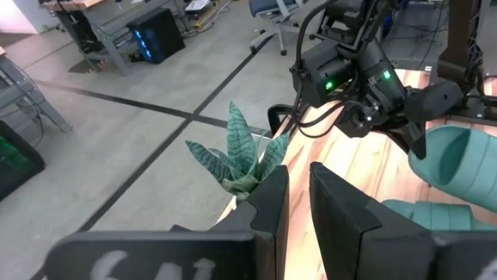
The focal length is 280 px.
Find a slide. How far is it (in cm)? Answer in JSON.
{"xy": [475, 166], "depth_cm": 40.0}
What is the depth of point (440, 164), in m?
0.44
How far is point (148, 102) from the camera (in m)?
2.67
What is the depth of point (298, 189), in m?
0.62
